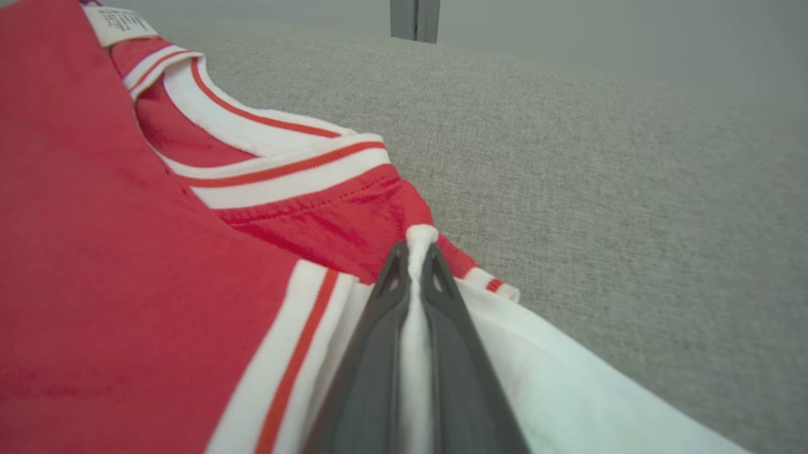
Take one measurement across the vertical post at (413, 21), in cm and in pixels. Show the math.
Real size ~ 7.5 cm
Edge pixels: (390, 21), (438, 21)
Size in pixels = 438 - 390 = 48 px
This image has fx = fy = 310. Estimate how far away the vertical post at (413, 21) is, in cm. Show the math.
Depth = focal length * real size / size in pixels = 310 * 7.5 / 48 = 48.4 cm
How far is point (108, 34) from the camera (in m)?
0.165
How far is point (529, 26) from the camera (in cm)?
44.0
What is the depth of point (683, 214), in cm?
11.9
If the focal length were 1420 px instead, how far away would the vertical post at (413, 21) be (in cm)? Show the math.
Depth = focal length * real size / size in pixels = 1420 * 7.5 / 48 = 221.9 cm
